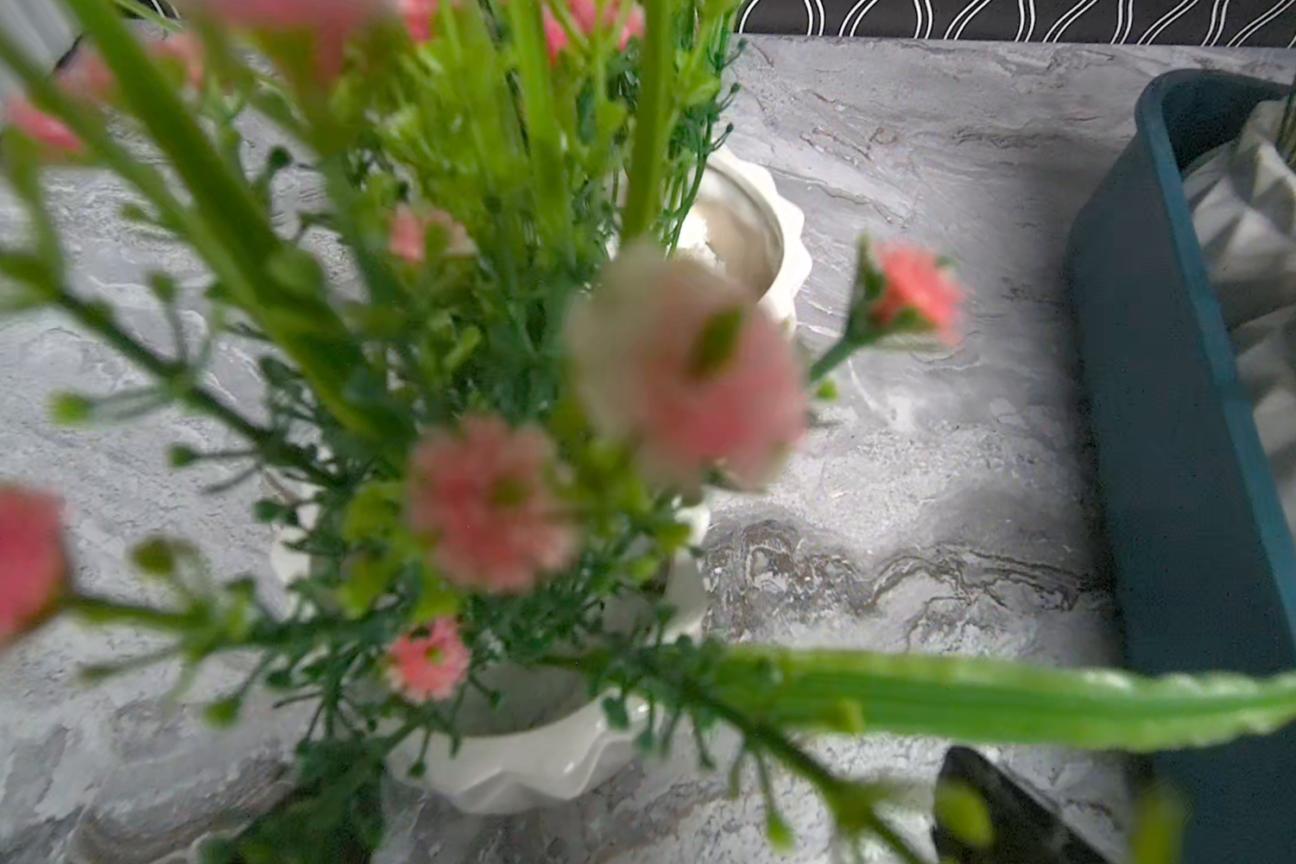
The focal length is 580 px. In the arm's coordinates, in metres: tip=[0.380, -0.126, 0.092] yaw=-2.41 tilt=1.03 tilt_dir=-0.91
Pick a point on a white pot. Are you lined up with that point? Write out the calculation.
White pot: pixel (1279, 236)
Going straight down, the gripper lands at: (629, 817)
Gap right in the image ~ 0.216 m
Gap up in the image ~ 0.160 m
Image right, in the arm's axes = (cos(yaw), sin(yaw)) = (cos(-2.41), sin(-2.41)) = (-0.744, -0.668)
Image up, in the arm's axes = (-sin(yaw), cos(yaw)) = (0.668, -0.744)
Move = gap right * image right + gap up * image up = 0.216 * (-0.744, -0.668) + 0.160 * (0.668, -0.744) = (-0.054, -0.263) m
New position = tip + move = (0.380, -0.126) + (-0.054, -0.263) = (0.326, -0.389) m
Distance to move = sqrt((-0.054)**2 + (-0.263)**2) = 0.268 m
Lined up (within 0.02 m)? 0.268 >= 0.02, so no
